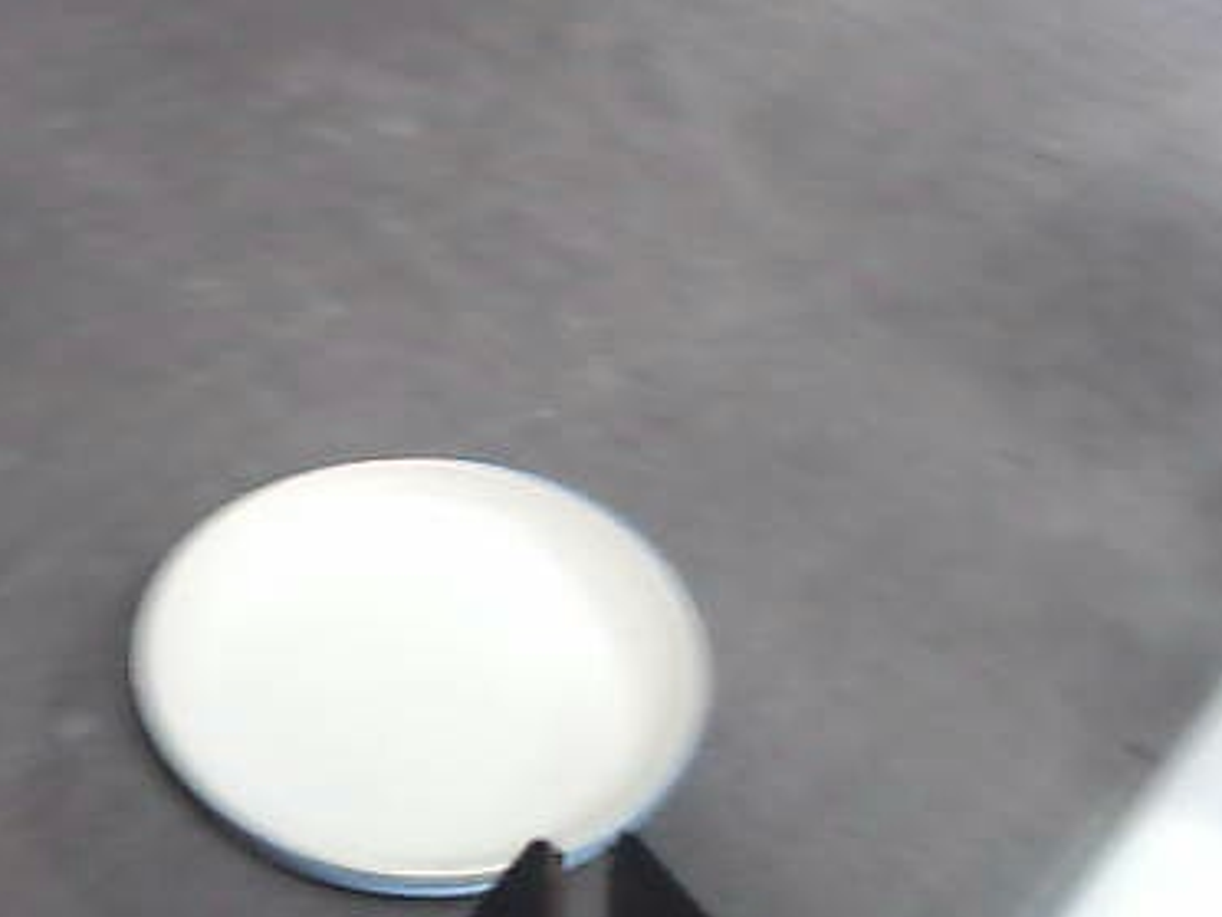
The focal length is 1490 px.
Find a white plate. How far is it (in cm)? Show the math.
Location: (412, 668)
Endpoints: (133, 677), (707, 677)
Size in pixels = 707 − 133 = 574 px
Physical size ≈ 21.4 cm
Depth = focal length × physical size / size in pixels = 1490 × 21.4 / 574 = 55.6 cm
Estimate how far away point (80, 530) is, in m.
0.606
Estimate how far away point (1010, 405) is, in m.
0.714
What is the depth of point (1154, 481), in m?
0.690
